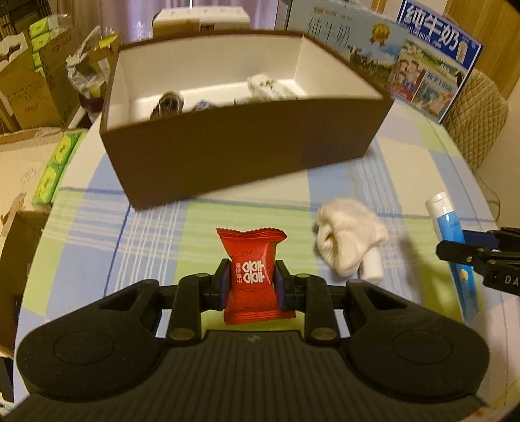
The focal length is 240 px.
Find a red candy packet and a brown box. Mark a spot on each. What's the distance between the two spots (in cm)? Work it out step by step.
Red candy packet: pixel (252, 251), depth ~ 14.8 cm
Brown box: pixel (165, 160), depth ~ 21.7 cm
Offset in the image plane ~ 10.9 cm
Depth offset = 21.7 - 14.8 = 6.9 cm
Distance = sqrt(offset in the image plane**2 + depth offset**2) = sqrt(10.9**2 + 6.9**2) = 12.9 cm
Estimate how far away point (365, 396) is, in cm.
3.6
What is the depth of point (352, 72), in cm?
31.5
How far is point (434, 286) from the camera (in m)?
0.246
